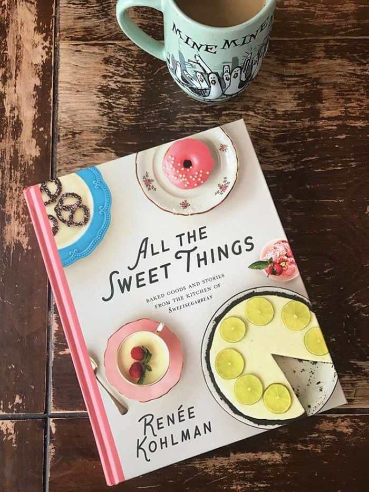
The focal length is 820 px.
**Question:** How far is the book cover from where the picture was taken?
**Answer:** about 0.675 m

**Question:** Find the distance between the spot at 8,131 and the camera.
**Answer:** about 0.726 m

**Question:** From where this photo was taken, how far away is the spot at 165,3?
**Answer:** about 0.633 m

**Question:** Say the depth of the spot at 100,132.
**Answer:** about 0.722 m

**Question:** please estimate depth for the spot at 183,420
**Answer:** about 0.662 m

